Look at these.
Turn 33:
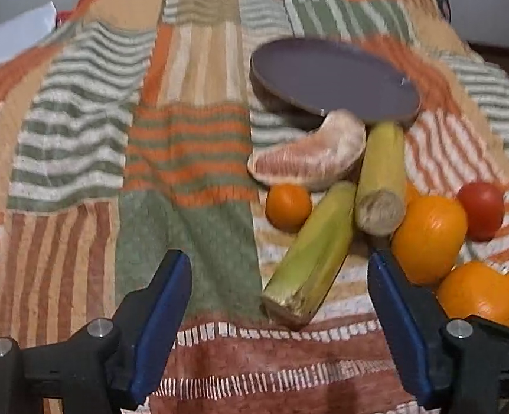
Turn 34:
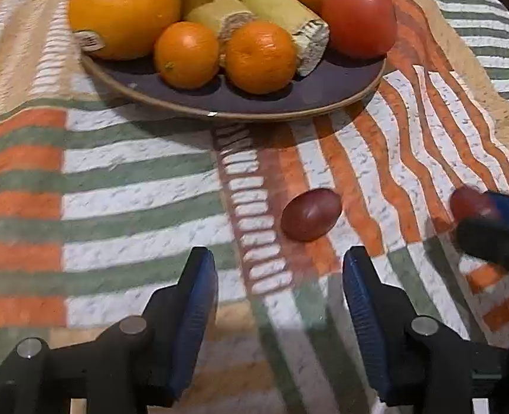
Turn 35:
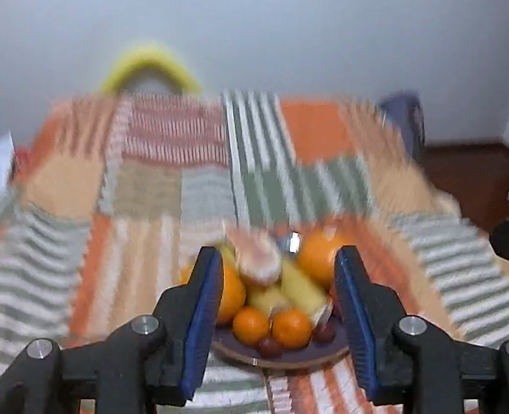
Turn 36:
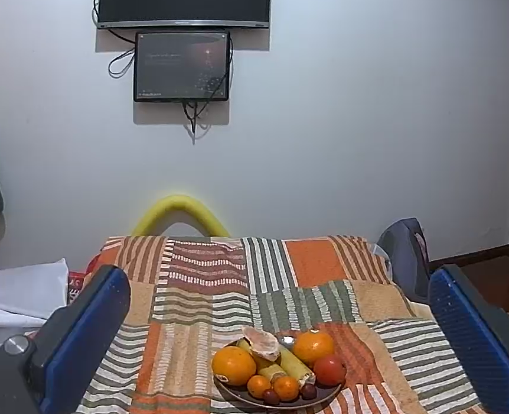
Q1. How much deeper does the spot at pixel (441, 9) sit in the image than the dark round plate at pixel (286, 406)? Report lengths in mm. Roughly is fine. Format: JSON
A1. {"answer_mm": 1073}

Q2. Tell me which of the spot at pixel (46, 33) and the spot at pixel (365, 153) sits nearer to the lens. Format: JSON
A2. {"answer": "spot at pixel (46, 33)"}

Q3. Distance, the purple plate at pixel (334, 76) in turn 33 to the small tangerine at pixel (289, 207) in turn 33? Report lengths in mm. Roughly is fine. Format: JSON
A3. {"answer_mm": 215}

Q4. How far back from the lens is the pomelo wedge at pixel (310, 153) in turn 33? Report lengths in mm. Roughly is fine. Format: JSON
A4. {"answer_mm": 291}

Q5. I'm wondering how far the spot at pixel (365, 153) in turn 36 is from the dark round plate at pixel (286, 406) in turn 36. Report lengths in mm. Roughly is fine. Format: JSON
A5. {"answer_mm": 1428}

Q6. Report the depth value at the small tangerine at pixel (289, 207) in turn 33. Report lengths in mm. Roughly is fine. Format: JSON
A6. {"answer_mm": 263}

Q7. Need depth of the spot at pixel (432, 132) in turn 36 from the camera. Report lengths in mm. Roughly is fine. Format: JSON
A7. {"answer_mm": 1703}

